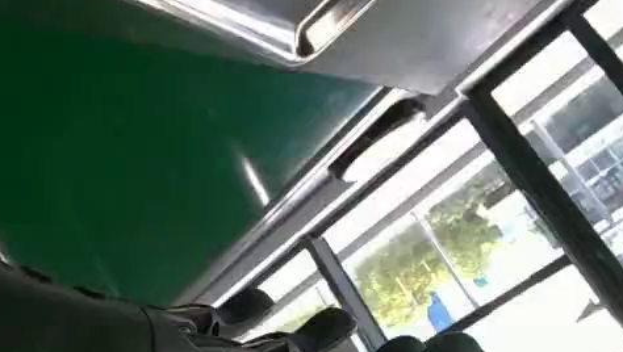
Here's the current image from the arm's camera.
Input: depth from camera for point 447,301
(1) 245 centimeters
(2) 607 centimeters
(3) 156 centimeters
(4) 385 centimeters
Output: (4) 385 centimeters
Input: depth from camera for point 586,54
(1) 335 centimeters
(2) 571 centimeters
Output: (1) 335 centimeters
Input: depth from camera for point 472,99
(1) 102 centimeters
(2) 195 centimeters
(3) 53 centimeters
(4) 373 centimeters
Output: (4) 373 centimeters
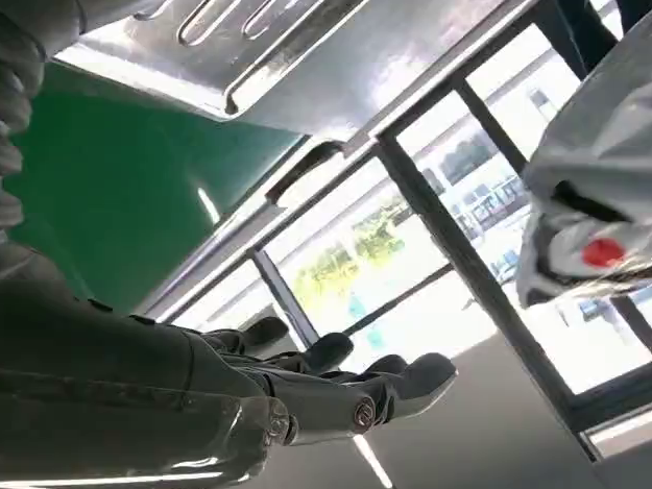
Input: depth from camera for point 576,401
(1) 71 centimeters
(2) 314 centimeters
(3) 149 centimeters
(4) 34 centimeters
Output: (2) 314 centimeters
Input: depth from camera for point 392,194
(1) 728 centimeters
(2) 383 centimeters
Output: (2) 383 centimeters
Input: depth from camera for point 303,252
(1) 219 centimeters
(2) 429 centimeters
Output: (2) 429 centimeters
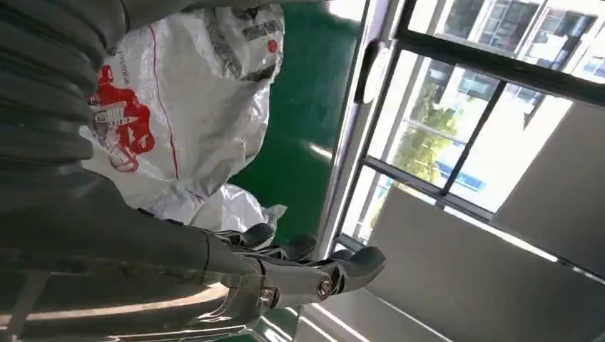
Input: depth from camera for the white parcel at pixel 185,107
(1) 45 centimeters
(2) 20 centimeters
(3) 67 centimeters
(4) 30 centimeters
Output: (1) 45 centimeters
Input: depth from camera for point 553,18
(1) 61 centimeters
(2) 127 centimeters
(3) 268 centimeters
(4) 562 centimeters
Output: (3) 268 centimeters
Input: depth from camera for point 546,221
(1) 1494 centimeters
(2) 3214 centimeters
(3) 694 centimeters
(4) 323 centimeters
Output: (4) 323 centimeters
